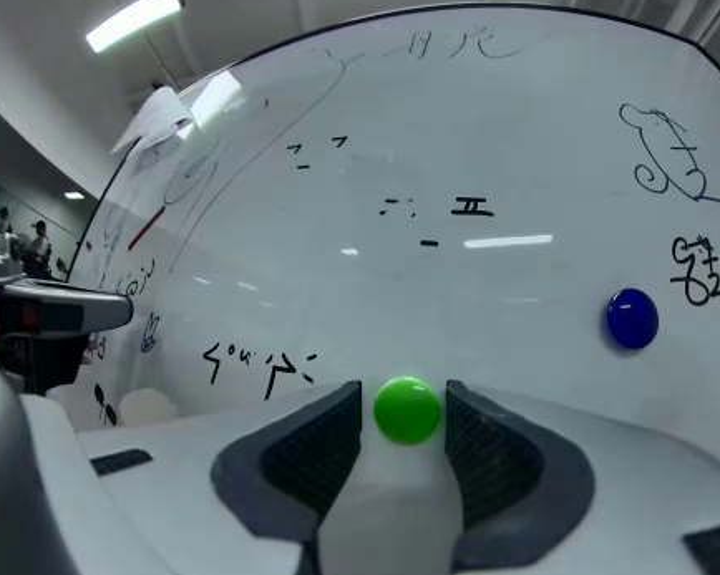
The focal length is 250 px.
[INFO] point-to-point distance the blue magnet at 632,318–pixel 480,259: 8 cm.
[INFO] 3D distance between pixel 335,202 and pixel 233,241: 9 cm.
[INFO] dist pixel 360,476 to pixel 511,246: 14 cm.
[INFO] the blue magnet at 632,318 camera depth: 8 cm.
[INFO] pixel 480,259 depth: 12 cm.
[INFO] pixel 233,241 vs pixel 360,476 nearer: Pixel 360,476.
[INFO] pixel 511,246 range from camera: 11 cm.
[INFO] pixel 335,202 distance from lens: 17 cm.
